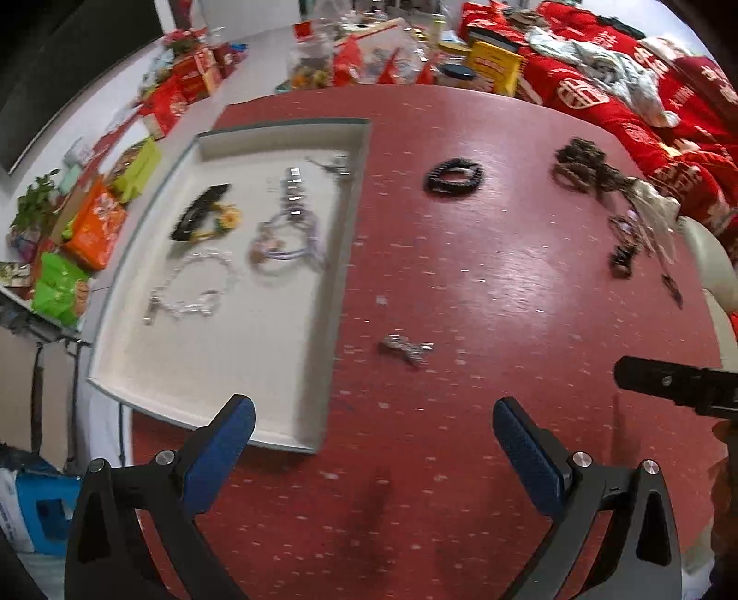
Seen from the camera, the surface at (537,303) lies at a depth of 20.0 cm.
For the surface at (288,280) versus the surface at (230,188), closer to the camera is the surface at (288,280).
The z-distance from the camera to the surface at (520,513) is 14.2 cm.
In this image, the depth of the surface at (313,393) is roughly 17.3 cm.
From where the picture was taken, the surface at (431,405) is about 17.4 cm away.
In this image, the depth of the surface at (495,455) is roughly 16.0 cm.
